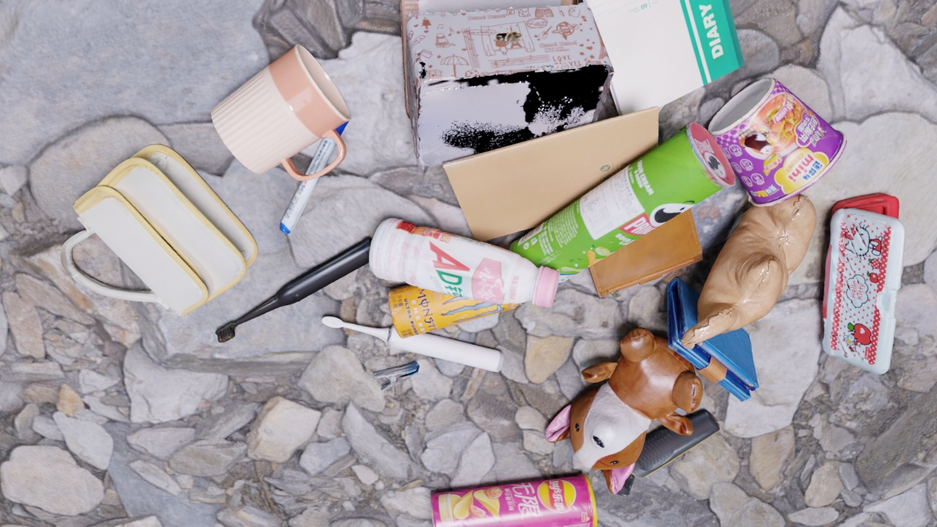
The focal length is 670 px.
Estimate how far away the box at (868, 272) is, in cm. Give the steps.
Edges: (875, 193), (863, 369)
True size across the line of sight ≈ 20.7 cm
Size in pixels = √((875 − 863)² + (369 − 193)²) = 176 px
Distance = focal length × true size ÷ size in pixels = 670 × 20.7 ÷ 176 = 78.8 cm
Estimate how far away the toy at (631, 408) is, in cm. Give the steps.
Edges: (574, 456), (689, 362)
True size across the line of sight ≈ 17.9 cm
Size in pixels = √((689 − 574)² + (456 − 362)²) = 149 px
Distance = focal length × true size ÷ size in pixels = 670 × 17.9 ÷ 149 = 80.5 cm
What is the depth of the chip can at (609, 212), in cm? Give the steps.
Edges: (539, 266), (719, 146)
True size across the line of sight ≈ 22.2 cm
Size in pixels = √((719 − 539)² + (266 − 146)²) = 216 px
Distance = focal length × true size ÷ size in pixels = 670 × 22.2 ÷ 216 = 68.9 cm
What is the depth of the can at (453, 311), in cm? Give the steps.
Edges: (397, 332), (516, 305)
True size across the line of sight ≈ 13.9 cm
Size in pixels = √((516 − 397)² + (332 − 305)²) = 122 px
Distance = focal length × true size ÷ size in pixels = 670 × 13.9 ÷ 122 = 76.3 cm
